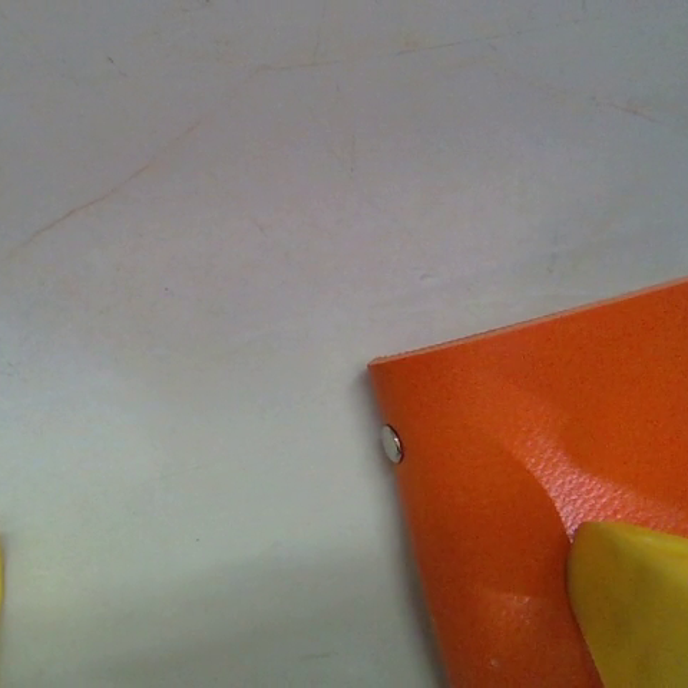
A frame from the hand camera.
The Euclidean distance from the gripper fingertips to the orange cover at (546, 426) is 4.8 centimetres.
